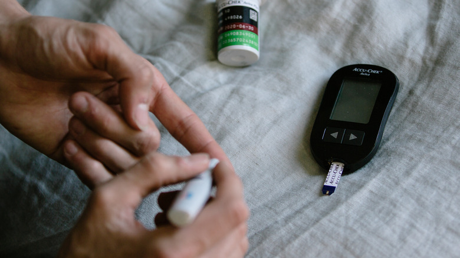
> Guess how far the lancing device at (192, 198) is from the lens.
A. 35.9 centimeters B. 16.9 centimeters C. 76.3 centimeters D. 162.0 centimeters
A.
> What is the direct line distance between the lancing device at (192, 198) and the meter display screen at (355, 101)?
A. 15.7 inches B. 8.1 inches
B.
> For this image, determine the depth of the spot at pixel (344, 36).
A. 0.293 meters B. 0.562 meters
B.
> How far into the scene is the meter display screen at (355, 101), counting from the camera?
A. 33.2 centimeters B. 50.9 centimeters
B.
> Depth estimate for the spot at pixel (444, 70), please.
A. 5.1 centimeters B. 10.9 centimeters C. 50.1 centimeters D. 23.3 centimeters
C.
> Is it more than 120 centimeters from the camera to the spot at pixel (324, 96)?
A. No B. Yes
A.
